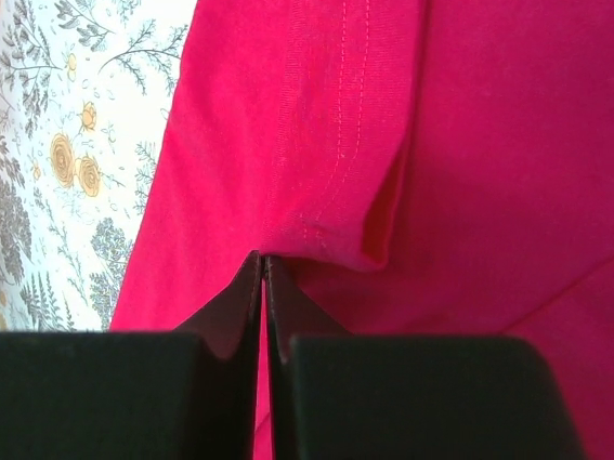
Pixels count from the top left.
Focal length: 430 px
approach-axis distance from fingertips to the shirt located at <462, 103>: 1.0 cm.
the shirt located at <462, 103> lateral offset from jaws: Right by 5.2 cm.
